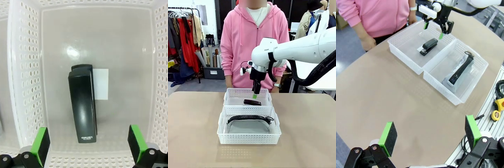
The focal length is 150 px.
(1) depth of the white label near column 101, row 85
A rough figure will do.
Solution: 0.24 metres.
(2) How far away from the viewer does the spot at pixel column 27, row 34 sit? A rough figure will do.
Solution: 0.19 metres.
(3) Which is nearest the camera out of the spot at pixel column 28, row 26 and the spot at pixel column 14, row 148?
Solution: The spot at pixel column 28, row 26.
